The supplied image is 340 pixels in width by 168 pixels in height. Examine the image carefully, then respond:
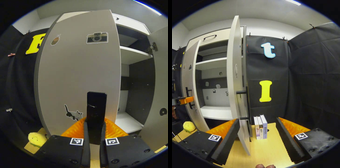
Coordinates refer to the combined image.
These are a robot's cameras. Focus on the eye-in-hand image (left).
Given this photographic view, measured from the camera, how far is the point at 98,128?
0.321 feet

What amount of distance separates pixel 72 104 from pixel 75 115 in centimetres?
3.6

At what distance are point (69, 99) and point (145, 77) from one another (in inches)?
16.16

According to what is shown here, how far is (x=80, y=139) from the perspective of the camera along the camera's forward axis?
0.208ft

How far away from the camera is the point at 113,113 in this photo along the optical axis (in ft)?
0.480

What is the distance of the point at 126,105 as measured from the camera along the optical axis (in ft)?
1.644

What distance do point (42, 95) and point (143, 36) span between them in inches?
22.87

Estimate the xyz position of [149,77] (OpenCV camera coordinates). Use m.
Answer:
(0.336, -0.042, 0.276)

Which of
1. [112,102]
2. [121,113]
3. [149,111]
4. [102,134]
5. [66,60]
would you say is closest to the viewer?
[102,134]

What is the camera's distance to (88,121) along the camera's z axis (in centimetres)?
10.5

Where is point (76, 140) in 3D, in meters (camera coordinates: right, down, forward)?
(-0.011, 0.072, 0.060)

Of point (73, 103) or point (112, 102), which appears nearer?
point (112, 102)

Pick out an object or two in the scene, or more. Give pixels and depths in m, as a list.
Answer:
- tall handle (96,109): 0.104 m

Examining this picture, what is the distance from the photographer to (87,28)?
0.552 ft

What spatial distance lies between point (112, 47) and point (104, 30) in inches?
3.09

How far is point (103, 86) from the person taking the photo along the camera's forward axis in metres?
0.161

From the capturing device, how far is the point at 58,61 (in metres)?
0.177

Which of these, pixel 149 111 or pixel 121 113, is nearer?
pixel 149 111
